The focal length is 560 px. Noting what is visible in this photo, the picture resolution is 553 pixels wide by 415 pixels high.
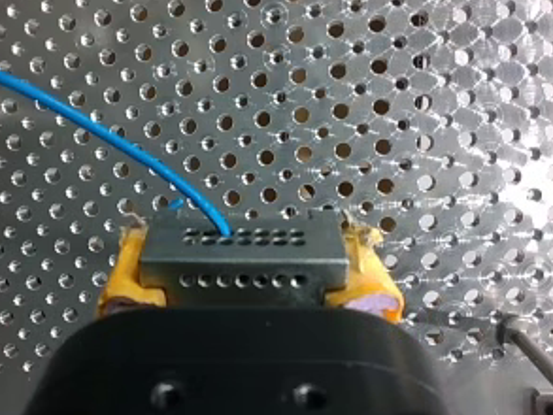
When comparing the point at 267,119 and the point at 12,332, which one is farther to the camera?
the point at 12,332

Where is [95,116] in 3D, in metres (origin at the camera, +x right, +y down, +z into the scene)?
(-0.099, -0.050, 0.305)

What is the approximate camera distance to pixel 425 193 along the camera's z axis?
292 mm

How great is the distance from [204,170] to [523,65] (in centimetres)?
16.5

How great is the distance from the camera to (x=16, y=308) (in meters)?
0.321

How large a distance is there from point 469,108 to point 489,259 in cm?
7.6

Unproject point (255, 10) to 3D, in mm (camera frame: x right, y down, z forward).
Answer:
(-11, -100, 288)

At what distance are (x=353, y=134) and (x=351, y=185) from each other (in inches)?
1.04

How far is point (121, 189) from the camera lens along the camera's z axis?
0.307 m

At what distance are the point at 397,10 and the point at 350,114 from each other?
5.4cm

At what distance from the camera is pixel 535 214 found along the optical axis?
0.945 feet

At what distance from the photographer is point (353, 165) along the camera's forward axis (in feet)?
0.962

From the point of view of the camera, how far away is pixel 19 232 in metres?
0.316

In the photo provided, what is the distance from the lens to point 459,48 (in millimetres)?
282

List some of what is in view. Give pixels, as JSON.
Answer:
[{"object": "blue cable", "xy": [80, 123]}]

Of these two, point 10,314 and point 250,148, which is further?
point 10,314

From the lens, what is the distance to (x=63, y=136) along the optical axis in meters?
0.306
